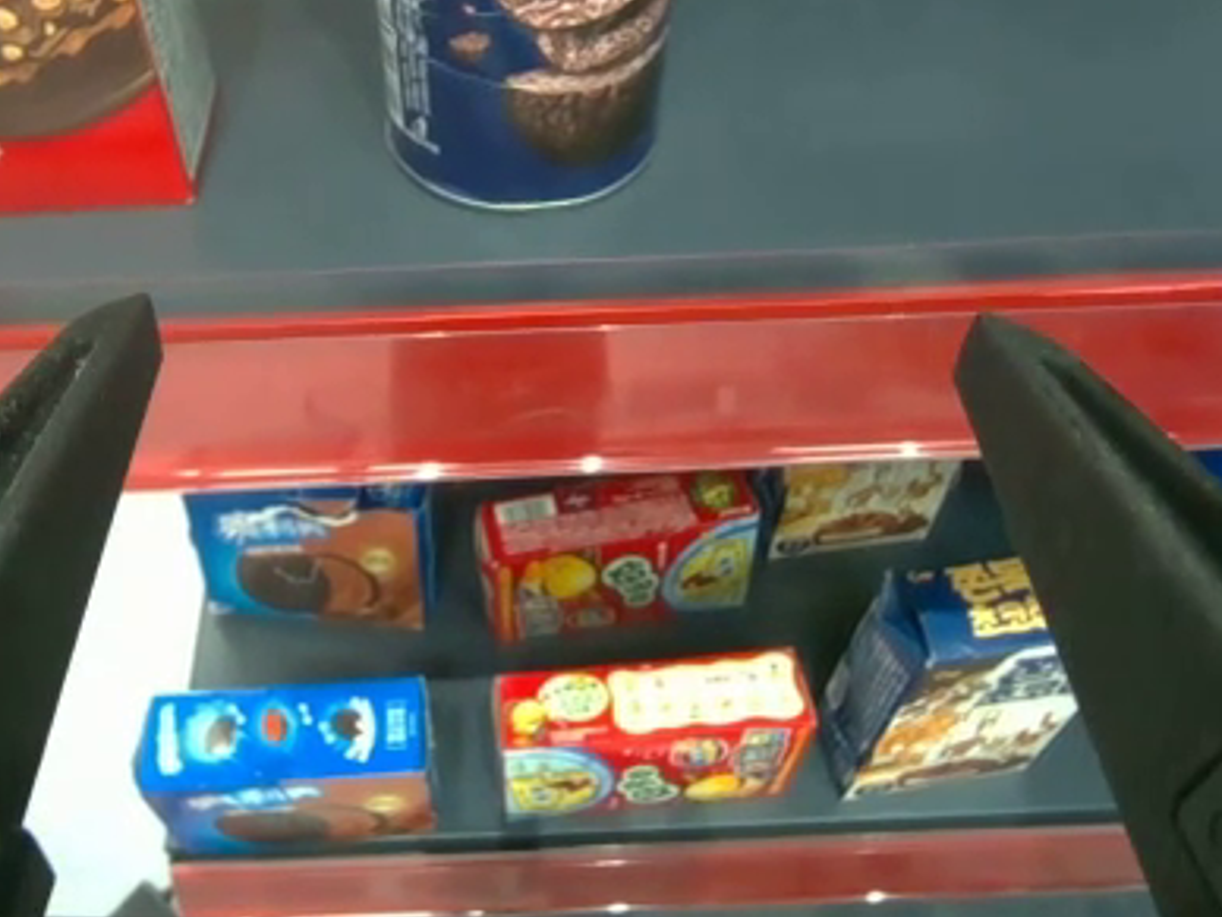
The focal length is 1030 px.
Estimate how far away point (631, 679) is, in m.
0.48
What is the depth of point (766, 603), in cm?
57.9
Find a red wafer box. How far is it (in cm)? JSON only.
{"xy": [625, 735], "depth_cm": 47.1}
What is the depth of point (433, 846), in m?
0.50
